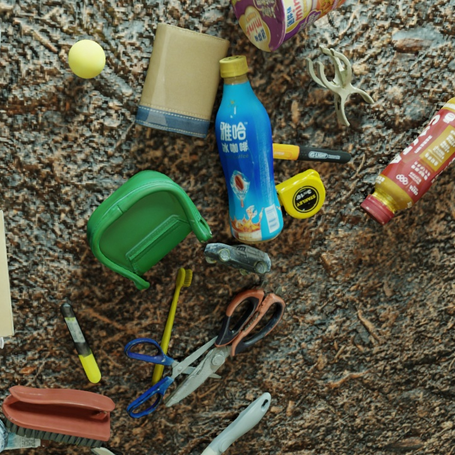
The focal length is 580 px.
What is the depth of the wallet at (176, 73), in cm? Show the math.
Opposite edges: (194, 31), (170, 131)
Physical size across the view ≈ 11.8 cm
Size in the image = sqrt((194 - 170)^2 + (131 - 31)^2) = 103 px
Distance = focal length * physical size / size in the image = 580 * 11.8 / 103 = 66.4 cm
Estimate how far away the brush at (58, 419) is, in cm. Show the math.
Opposite edges: (1, 405), (109, 422)
Physical size across the view ≈ 14.6 cm
Size in the image = sqrt((109 - 1)^2 + (422 - 405)^2) = 109 px
Distance = focal length * physical size / size in the image = 580 * 14.6 / 109 = 77.7 cm
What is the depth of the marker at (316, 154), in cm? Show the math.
Opposite edges: (272, 150), (351, 157)
Physical size across the view ≈ 9.9 cm
Size in the image = sqrt((351 - 272)^2 + (157 - 150)^2) = 79 px
Distance = focal length * physical size / size in the image = 580 * 9.9 / 79 = 72.7 cm
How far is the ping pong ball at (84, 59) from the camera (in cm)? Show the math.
Opposite edges: (86, 39), (86, 79)
Physical size across the view ≈ 4.3 cm
Size in the image = 79 - 39 = 40 px
Distance = focal length * physical size / size in the image = 580 * 4.3 / 40 = 62.4 cm
